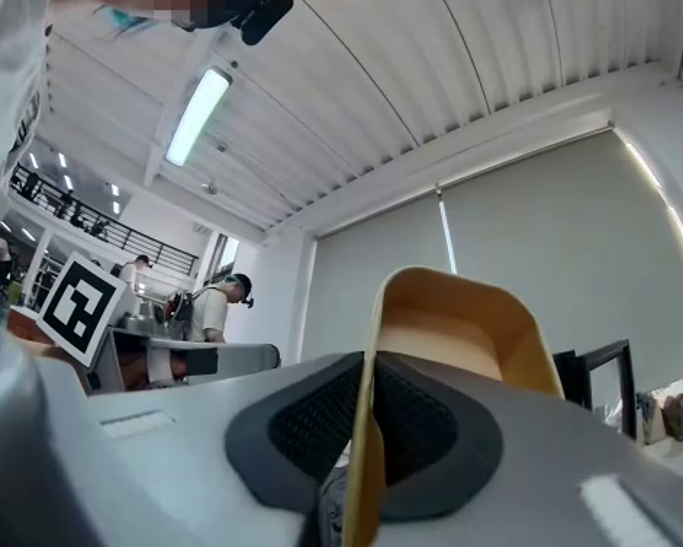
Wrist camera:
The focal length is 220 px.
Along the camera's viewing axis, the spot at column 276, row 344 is 2.52 m out.
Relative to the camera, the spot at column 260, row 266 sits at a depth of 3.37 m.
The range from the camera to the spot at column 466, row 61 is 0.96 m.
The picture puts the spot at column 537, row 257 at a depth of 1.13 m.
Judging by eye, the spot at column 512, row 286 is 1.21 m from the camera.
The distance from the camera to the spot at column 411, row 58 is 1.04 m.
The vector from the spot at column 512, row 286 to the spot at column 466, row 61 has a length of 1.64 m.
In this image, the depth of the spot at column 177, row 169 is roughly 2.20 m.
